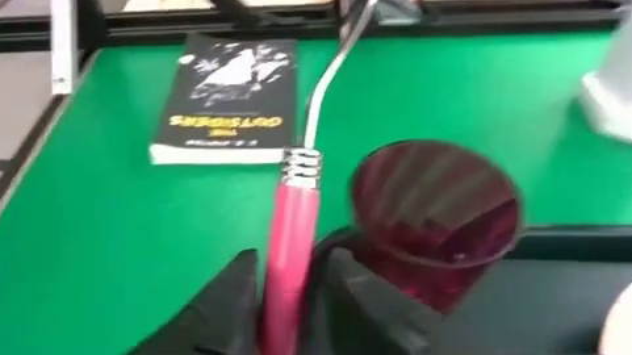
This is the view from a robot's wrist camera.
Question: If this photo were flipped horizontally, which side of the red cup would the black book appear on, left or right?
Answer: right

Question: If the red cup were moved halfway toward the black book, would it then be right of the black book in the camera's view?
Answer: yes

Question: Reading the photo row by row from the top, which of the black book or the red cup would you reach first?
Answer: the black book

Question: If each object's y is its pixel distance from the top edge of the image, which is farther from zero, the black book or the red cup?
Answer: the red cup

